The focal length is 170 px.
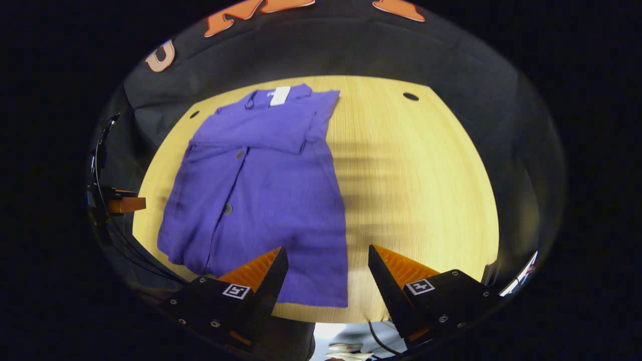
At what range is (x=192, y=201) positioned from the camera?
245 millimetres

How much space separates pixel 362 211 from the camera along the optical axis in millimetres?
232

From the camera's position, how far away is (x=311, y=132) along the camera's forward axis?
0.991 ft

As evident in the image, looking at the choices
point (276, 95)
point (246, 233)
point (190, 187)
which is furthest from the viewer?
point (276, 95)

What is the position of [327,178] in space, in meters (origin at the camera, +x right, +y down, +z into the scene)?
(0.009, -0.012, 0.250)

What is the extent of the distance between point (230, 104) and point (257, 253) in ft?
1.869

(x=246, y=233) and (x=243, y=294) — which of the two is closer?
(x=243, y=294)

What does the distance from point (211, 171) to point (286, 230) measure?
8.50 inches

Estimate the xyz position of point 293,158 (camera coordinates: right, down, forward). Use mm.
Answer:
(-50, -54, 273)

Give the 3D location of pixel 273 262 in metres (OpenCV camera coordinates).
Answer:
(-0.040, 0.072, 0.115)

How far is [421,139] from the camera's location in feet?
0.971

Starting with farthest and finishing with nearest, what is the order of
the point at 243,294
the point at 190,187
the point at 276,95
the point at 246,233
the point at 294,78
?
1. the point at 294,78
2. the point at 276,95
3. the point at 190,187
4. the point at 246,233
5. the point at 243,294

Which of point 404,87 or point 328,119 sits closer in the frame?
point 328,119

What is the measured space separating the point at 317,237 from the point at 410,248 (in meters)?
0.141

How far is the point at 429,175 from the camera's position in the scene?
0.829 ft

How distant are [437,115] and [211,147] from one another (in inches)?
24.39

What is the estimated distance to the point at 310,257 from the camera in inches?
7.77

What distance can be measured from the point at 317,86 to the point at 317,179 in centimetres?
39.8

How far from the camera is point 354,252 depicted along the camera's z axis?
0.203 metres

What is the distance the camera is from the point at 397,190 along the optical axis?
0.799 ft

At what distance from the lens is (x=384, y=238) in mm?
210

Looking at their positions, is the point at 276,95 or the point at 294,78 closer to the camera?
the point at 276,95

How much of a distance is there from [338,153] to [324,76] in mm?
439
